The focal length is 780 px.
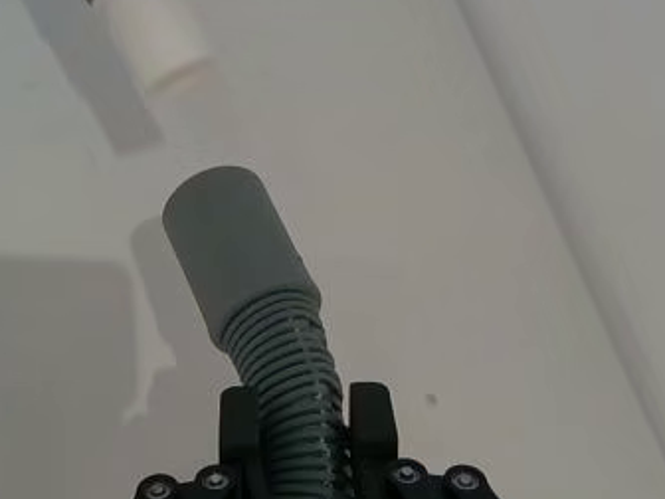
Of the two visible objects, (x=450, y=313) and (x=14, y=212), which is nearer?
(x=14, y=212)

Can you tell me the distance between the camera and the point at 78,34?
25.8cm

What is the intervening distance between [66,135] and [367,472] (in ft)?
0.48

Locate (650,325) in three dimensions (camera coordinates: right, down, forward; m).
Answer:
(0.142, 0.035, 0.357)

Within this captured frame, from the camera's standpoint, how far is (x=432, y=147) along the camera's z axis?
1.074ft

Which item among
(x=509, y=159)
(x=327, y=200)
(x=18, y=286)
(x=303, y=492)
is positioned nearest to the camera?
(x=303, y=492)

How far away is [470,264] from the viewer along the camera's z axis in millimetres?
307

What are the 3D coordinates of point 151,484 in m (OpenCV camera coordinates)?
(-0.035, 0.045, 0.145)

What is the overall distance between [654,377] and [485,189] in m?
0.11

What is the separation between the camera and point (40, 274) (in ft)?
0.70

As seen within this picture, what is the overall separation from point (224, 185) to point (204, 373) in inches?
2.72

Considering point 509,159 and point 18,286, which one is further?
point 509,159

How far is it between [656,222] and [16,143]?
30.0 centimetres

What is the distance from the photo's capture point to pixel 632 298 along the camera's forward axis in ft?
1.18

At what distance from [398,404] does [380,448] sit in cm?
10.2

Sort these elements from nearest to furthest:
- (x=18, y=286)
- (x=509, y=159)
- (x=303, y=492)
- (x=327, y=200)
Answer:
(x=303, y=492), (x=18, y=286), (x=327, y=200), (x=509, y=159)

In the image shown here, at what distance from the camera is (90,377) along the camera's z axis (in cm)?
20.7

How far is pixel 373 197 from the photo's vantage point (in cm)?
29.6

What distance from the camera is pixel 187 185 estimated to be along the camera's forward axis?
181mm

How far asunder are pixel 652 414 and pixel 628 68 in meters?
0.17

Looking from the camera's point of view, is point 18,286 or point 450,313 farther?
point 450,313

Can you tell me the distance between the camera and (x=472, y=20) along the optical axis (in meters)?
0.39

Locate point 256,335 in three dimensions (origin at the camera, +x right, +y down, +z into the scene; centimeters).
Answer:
(-1.7, 1.9, 16.8)
